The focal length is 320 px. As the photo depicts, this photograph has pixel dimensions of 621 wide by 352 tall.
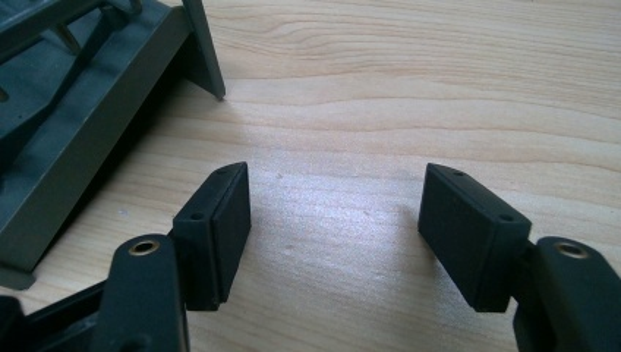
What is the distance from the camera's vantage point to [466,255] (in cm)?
7.2

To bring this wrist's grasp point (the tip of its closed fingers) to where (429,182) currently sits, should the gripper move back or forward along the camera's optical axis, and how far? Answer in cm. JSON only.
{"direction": "back", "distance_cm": 2.4}

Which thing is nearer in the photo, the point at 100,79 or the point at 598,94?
the point at 100,79

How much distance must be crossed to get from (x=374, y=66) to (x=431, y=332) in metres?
0.11

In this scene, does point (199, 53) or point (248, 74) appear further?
point (248, 74)

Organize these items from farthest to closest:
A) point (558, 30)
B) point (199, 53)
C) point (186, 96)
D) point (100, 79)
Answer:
point (558, 30) → point (186, 96) → point (199, 53) → point (100, 79)

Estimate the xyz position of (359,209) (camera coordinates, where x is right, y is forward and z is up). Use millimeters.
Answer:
(17, 109, -11)

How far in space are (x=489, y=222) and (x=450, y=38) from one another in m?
0.12

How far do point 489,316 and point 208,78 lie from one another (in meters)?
0.13

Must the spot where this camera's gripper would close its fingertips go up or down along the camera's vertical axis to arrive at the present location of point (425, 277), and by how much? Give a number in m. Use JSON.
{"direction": "down", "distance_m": 0.025}

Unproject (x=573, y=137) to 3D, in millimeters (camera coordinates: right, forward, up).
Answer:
(104, 124, 15)

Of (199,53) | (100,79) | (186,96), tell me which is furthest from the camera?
(186,96)

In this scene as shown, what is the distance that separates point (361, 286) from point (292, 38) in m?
0.12

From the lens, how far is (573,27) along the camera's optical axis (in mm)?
157

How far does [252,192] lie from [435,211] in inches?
2.38

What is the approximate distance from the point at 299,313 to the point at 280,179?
4.5 centimetres

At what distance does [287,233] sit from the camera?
0.10 m

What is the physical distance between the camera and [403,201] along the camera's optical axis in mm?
111

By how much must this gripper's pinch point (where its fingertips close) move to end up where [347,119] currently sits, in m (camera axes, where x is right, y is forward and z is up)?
(0.006, 0.016, 0.029)

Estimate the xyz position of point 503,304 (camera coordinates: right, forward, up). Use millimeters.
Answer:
(42, 70, -28)

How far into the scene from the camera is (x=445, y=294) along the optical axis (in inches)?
3.79

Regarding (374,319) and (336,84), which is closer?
(374,319)

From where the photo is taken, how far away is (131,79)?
9.5 centimetres

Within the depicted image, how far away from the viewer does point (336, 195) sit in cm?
11.2

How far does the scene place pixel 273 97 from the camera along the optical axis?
134 millimetres

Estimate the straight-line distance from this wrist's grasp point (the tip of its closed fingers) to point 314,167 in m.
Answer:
0.01

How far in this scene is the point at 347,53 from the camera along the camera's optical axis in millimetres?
147
